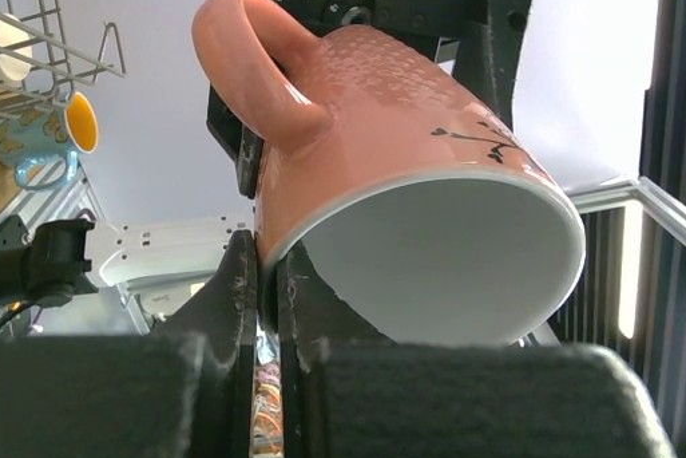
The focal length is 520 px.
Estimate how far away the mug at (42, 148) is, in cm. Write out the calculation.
Actual size ≈ 12.8 cm
Edge pixels: (3, 163), (97, 129)
Apparent size = √((97 - 3)² + (163 - 129)²) = 100 px
Depth = focal length × actual size / apparent size = 520 × 12.8 / 100 = 66.6 cm
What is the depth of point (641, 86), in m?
0.80
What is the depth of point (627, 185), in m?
0.88
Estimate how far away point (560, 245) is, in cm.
13.4
